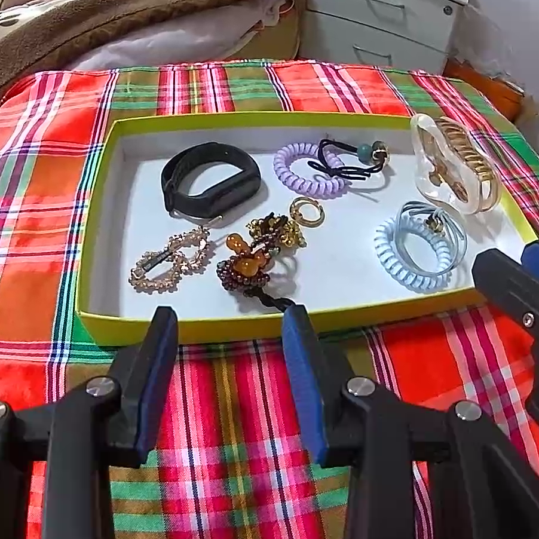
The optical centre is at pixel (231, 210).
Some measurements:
in camera coordinates (x right, y up, z backward), what is the position of the black wristband? use cm. (0.4, 1.9, -21.8)
